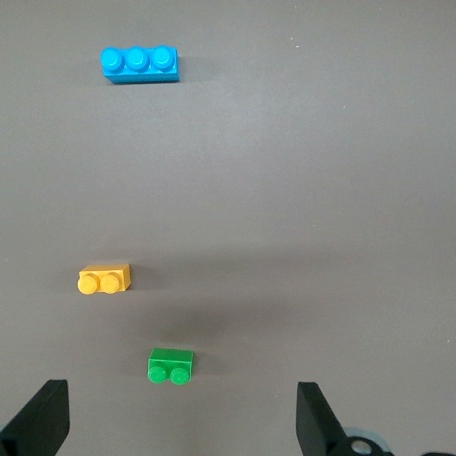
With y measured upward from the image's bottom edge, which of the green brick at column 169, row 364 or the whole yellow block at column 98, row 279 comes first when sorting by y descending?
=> the whole yellow block
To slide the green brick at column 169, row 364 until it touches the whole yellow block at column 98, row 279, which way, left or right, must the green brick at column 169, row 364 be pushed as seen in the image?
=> left
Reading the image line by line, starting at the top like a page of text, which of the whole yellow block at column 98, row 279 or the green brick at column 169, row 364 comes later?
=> the green brick
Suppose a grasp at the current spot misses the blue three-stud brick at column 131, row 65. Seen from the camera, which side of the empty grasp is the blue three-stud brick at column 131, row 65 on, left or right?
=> left
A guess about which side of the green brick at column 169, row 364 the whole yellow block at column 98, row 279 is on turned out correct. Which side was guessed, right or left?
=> left
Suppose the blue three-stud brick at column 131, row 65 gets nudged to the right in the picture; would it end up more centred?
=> yes
